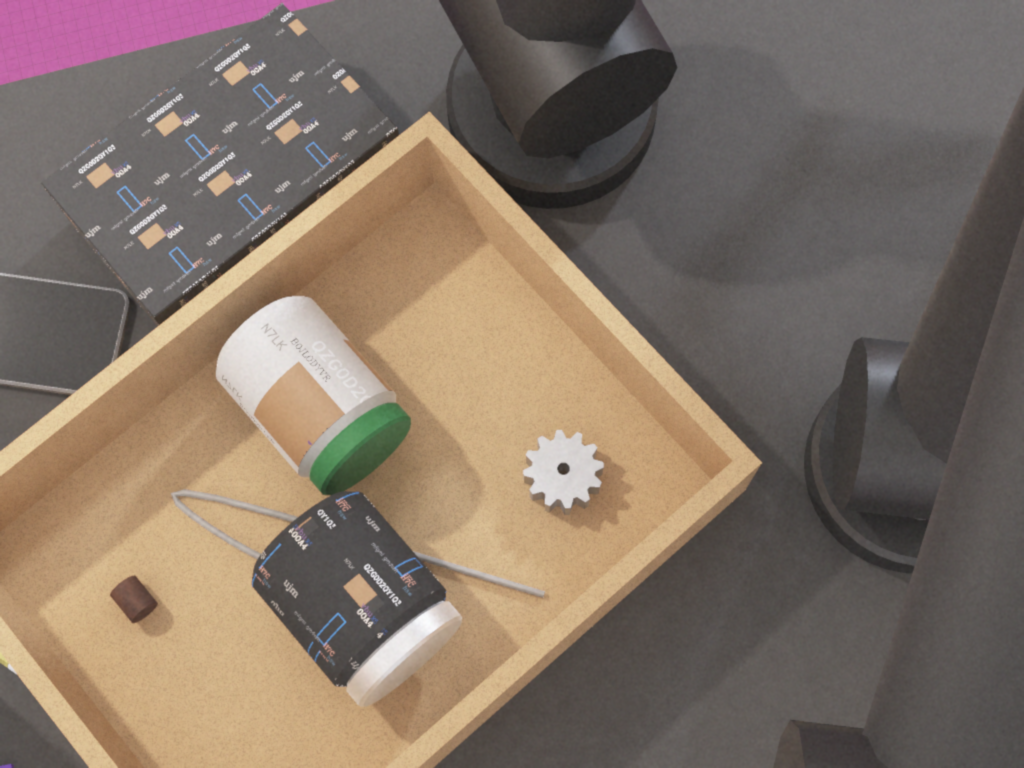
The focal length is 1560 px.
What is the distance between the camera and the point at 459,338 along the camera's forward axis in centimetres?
100.9

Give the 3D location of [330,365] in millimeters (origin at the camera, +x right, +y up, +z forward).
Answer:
(-108, 11, 929)

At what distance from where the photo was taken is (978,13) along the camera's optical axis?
107.3 cm

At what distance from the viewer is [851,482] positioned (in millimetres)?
872

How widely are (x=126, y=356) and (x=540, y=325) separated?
0.262 meters

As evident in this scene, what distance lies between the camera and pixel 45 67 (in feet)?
6.201

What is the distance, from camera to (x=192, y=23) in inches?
74.97

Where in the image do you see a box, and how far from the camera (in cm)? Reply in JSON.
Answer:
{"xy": [219, 162], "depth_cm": 97.8}

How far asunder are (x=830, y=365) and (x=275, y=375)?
35.4 centimetres

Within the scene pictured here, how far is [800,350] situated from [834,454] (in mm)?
93

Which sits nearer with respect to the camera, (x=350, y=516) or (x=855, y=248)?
(x=350, y=516)

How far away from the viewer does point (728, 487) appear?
2.973ft

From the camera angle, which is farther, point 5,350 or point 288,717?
point 5,350

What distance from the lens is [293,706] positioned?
3.101 feet

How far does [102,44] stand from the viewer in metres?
1.898

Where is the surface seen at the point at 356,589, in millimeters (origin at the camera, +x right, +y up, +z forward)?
(-87, -115, 875)

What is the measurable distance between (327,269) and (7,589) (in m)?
0.285

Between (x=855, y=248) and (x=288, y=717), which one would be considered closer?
(x=288, y=717)

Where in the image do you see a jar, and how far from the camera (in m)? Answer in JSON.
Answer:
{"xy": [355, 596], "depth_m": 0.874}
